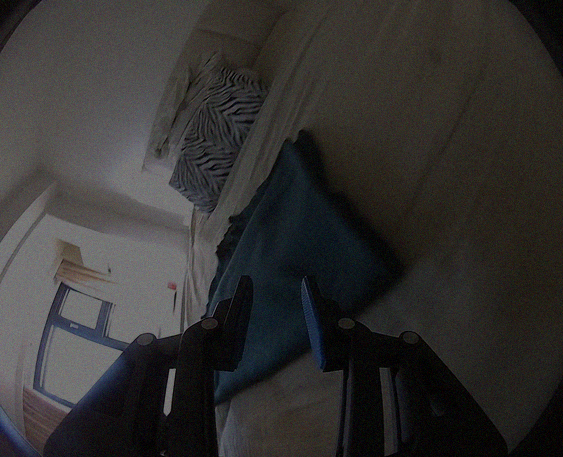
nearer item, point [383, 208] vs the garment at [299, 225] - Point [383, 208].
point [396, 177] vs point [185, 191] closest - Point [396, 177].
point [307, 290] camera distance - 4.2 inches.
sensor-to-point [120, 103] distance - 56.6 inches.
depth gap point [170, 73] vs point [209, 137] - 24.3 inches.
